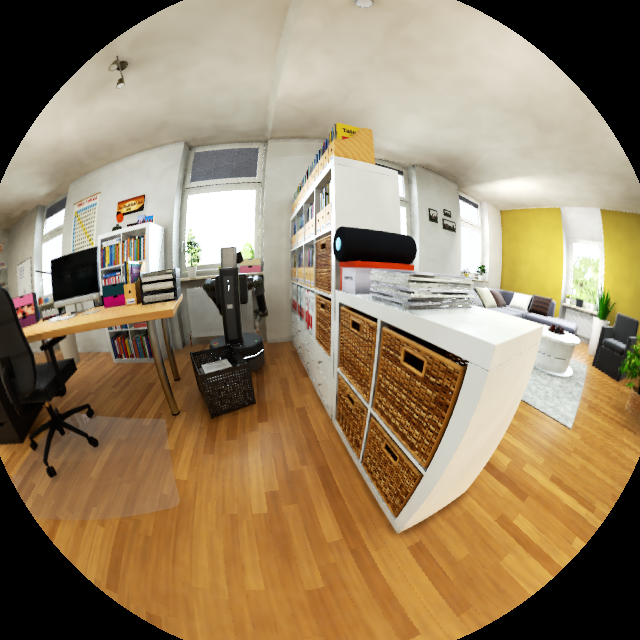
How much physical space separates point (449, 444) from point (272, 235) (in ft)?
7.894

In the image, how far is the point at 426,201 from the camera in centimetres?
266.7

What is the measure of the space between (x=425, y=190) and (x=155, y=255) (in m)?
3.826

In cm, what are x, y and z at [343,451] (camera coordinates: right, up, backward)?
(12.2, -68.2, -93.7)

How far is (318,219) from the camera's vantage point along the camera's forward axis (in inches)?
47.97

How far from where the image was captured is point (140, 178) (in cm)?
150.8

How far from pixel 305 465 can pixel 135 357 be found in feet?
7.220

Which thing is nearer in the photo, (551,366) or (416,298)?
(416,298)

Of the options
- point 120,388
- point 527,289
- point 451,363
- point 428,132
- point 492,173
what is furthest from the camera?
point 527,289

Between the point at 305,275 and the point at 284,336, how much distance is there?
1.105m

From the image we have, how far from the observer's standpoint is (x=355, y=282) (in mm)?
822

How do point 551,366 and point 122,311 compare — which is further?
point 551,366

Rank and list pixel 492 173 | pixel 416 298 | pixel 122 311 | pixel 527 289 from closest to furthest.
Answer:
pixel 416 298, pixel 122 311, pixel 492 173, pixel 527 289

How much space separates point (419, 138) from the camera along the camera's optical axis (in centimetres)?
173.4

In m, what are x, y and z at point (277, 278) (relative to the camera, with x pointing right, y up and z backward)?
(-0.493, 0.481, -2.367)

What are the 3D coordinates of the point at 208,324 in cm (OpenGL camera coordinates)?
(-134.3, -5.4, -228.5)

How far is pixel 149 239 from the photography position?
1.502 metres

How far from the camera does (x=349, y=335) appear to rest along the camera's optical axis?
0.894 meters

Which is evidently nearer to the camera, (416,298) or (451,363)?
(451,363)

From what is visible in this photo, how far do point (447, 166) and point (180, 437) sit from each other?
4.428 metres

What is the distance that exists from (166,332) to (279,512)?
1523 millimetres

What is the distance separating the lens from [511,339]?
11.12 inches

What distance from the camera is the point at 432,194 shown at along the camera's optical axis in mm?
2669
